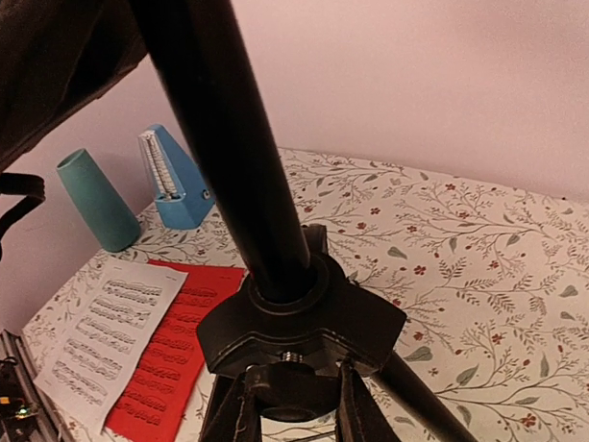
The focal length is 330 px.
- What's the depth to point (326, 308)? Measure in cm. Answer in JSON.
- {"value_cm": 9.3}
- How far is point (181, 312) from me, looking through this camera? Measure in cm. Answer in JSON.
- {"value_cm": 46.1}
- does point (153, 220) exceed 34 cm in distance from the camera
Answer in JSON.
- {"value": true}
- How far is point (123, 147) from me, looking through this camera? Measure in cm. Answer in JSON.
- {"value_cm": 70.9}
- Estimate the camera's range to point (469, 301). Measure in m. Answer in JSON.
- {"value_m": 0.362}
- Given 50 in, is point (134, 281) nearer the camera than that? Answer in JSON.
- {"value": true}
